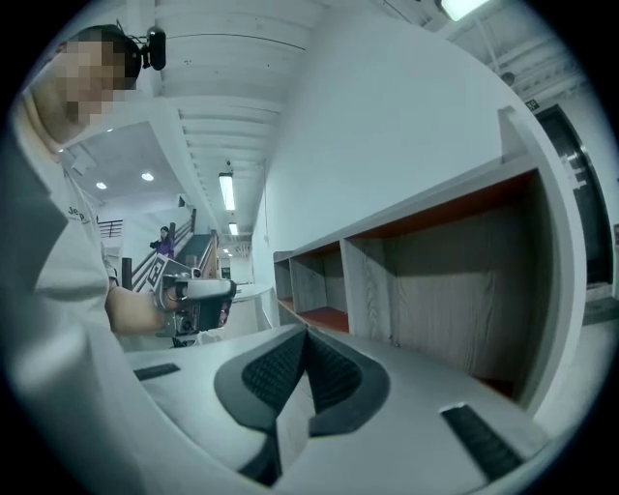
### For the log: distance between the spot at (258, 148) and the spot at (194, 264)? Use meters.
It comes to 2.00 m.

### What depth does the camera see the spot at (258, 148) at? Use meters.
It's 1.67 m away.

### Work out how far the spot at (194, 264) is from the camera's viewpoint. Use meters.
Its depth is about 2.00 m.

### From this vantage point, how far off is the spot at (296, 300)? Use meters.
I'd estimate 0.49 m.

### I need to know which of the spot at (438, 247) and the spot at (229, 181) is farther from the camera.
The spot at (229, 181) is more distant.

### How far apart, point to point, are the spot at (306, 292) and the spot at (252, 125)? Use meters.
roughly 1.83 m

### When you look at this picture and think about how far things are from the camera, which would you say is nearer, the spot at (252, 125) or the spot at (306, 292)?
The spot at (306, 292) sits closer.

